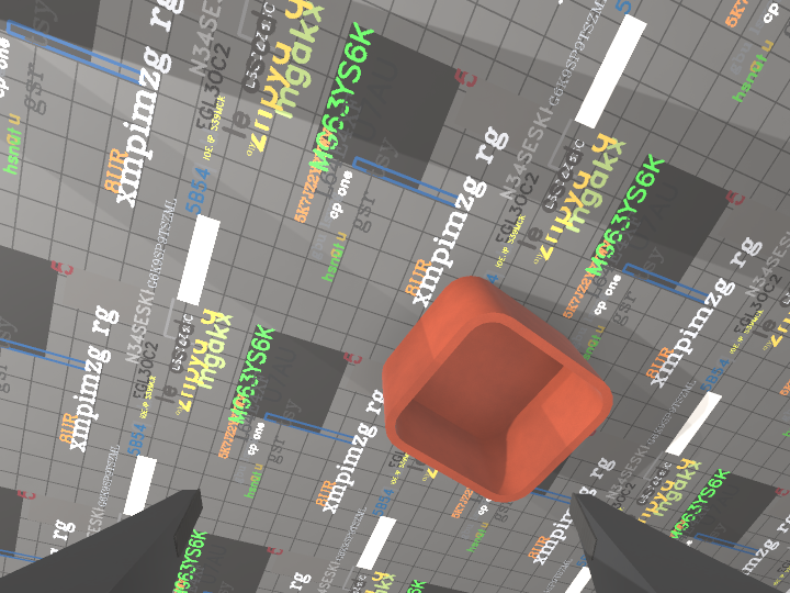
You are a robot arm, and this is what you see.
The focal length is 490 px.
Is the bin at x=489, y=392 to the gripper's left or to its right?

right

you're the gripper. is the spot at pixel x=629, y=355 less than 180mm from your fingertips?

no

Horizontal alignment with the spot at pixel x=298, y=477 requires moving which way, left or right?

left

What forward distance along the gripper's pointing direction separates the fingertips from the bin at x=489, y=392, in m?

0.273m

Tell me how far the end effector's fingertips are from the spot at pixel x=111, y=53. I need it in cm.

34.4cm

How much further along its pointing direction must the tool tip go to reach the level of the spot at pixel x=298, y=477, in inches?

10.6in

